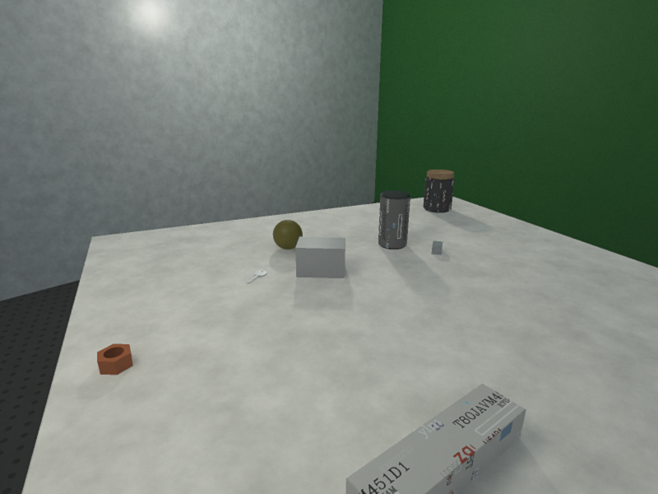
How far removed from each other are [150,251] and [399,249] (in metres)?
0.556

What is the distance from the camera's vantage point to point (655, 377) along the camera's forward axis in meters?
0.529

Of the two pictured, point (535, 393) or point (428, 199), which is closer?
point (535, 393)

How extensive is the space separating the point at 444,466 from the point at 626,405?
27.4cm

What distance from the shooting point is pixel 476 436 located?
38.9cm

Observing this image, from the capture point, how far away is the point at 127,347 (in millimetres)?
553

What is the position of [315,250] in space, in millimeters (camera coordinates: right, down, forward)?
(-25, 7, 781)

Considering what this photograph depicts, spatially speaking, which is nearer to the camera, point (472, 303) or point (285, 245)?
point (472, 303)

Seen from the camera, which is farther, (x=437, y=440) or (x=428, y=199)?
(x=428, y=199)

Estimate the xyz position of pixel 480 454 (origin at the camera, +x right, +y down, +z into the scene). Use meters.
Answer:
(0.139, 0.190, 0.382)

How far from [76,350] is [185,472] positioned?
29.1 cm

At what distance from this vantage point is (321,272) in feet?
2.613

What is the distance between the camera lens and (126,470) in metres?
0.399

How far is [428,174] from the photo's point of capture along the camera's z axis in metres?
1.200

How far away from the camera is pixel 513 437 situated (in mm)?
424

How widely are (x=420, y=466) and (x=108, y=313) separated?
0.545 meters

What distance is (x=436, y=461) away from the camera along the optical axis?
0.363 meters
